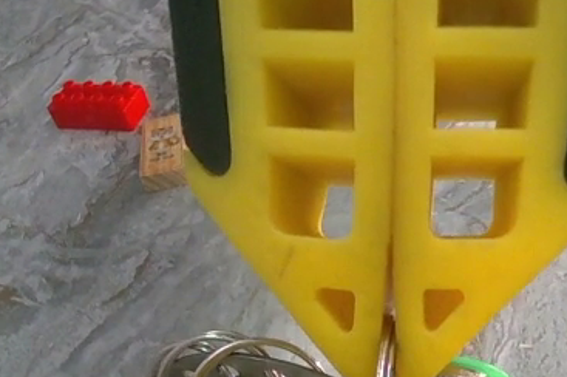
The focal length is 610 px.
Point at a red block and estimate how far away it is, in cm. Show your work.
Position in the image: (110, 107)
Endpoints: (50, 104), (149, 107)
Apparent span = √((149 - 50)² + (107 - 104)²) = 99 px
Actual span ≈ 7.0 cm
Distance = focal length · actual span / apparent span = 610 · 7.0 / 99 = 43.1 cm
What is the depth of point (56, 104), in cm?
43.8
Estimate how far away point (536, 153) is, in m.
0.07
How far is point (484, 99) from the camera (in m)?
0.07
